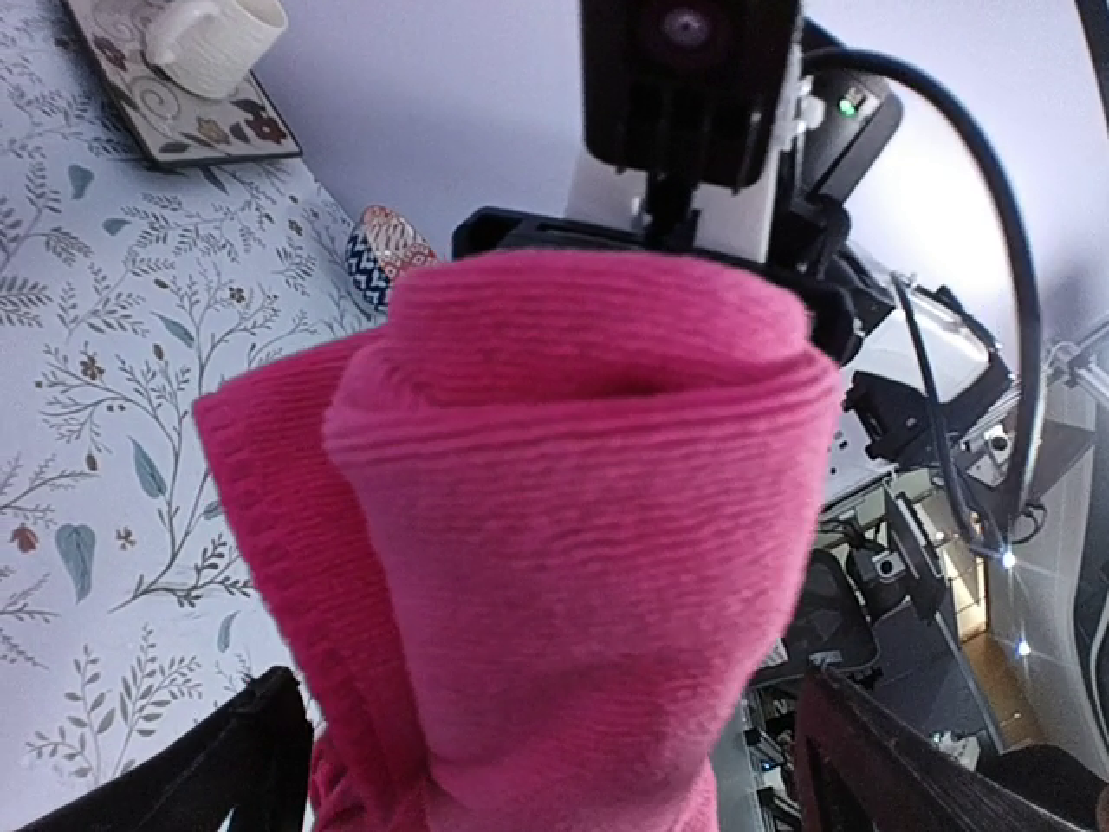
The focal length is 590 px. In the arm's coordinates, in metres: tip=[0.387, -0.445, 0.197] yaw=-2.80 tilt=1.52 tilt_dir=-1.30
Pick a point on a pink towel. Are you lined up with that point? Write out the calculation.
Pink towel: at (522, 507)
Where the gripper would land if lowered straight down: (136, 798)
Error right in the picture ≈ -0.051 m (as if seen from straight overhead; perspective puts the point's pixel right of the landing spot)
Error up in the picture ≈ -0.018 m (as if seen from straight overhead; perspective puts the point's pixel above the landing spot)
Picture right, in the arm's axes = (cos(yaw), sin(yaw)) = (cos(-2.80), sin(-2.80)) = (-0.942, -0.335)
Picture up, in the arm's axes = (-sin(yaw), cos(yaw)) = (0.335, -0.942)
Move = error right × picture right + error up × picture up = -0.051 × (-0.942, -0.335) + (-0.018) × (0.335, -0.942) = (0.042, 0.034) m
Target = tip + move = (0.387, -0.445) + (0.042, 0.034) = (0.429, -0.411) m
Distance to move = √(0.042² + 0.034²) = 0.054 m
Lined up (within 0.02 m)? 0.054 ≥ 0.02, so no
